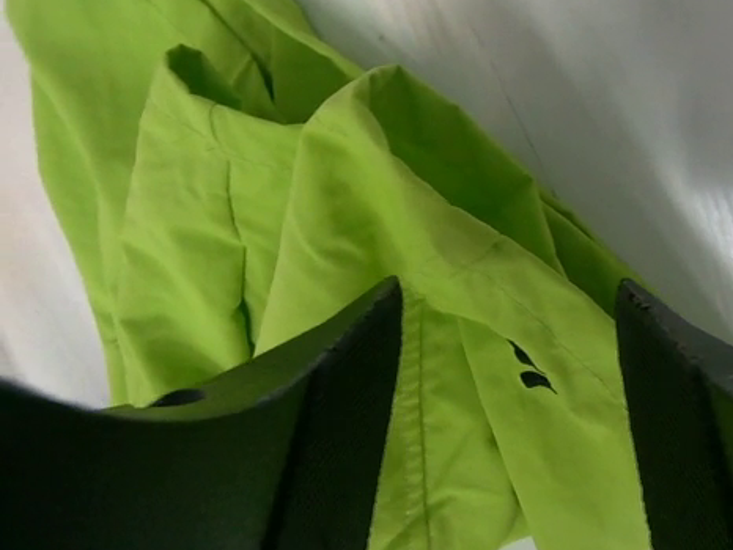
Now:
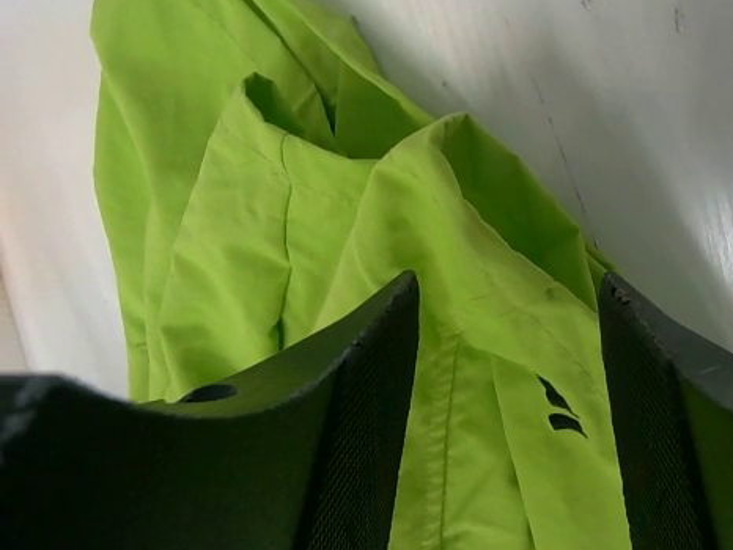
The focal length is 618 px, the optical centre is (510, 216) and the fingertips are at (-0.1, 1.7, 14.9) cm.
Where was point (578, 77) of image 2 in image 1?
[516, 17]
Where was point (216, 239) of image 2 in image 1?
[161, 224]
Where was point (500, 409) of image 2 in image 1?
[472, 371]
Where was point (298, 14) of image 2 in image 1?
out of view
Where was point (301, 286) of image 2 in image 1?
[258, 265]
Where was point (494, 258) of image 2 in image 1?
[434, 215]
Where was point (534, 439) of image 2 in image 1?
[507, 398]
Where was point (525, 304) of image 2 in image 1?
[473, 262]
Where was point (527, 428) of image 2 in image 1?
[500, 388]
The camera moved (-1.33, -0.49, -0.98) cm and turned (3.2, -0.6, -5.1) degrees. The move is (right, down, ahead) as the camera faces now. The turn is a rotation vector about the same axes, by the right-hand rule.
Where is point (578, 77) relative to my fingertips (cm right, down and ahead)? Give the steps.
Same point in image 1: (516, 17)
Lens distortion: small
With the camera's turn undone = (516, 17) rotated by (-3.2, 0.6, 5.1) degrees = (538, 56)
Shift in x = 538 - 578 = -40 px
Pixels from centre = 538 - 510 = 28 px
Depth = (focal length · move right - pixels from centre · move ahead) / shift = (618 · (-1.33) - 28 · (-0.98)) / (-40) = (-821.94 - (-27.44)) / (-40) = -794.5 / (-40) = 19.9 cm
Right of the camera = (x - centre x) · depth / focal length = (578 - 510) · 19.9 / 618 = 2.2 cm
Down from the camera = (y - centre y) · depth / focal length = (77 - 216) · 19.9 / 618 = -4.5 cm
From the fingertips = (right, down, depth) - fingertips = (2.2, -4.5, 19.9) - (-0.1, 1.7, 14.9) = (2.3, -6.2, 5.0) cm
Between the fingers? no
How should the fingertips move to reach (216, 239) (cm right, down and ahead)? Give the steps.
Same point in image 1: (161, 224)
Lens distortion: small
With the camera's turn undone = (161, 224) rotated by (-3.2, 0.6, 5.1) degrees = (168, 228)
Shift in x = 168 - 216 = -48 px
Pixels from centre = 168 - 510 = -342 px
Depth = (focal length · move right - pixels from centre · move ahead) / shift = (618 · (-1.33) - (-342) · (-0.98)) / (-48) = (-821.94 - 335.16) / (-48) = -1157.1 / (-48) = 24.1 cm
Right of the camera = (x - centre x) · depth / focal length = (216 - 510) · 24.1 / 618 = -11.5 cm
Down from the camera = (y - centre y) · depth / focal length = (239 - 216) · 24.1 / 618 = 0.9 cm
From the fingertips = (right, down, depth) - fingertips = (-11.5, 0.9, 24.1) - (-0.1, 1.7, 14.9) = (-11.4, -0.8, 9.2) cm
Between the fingers? no
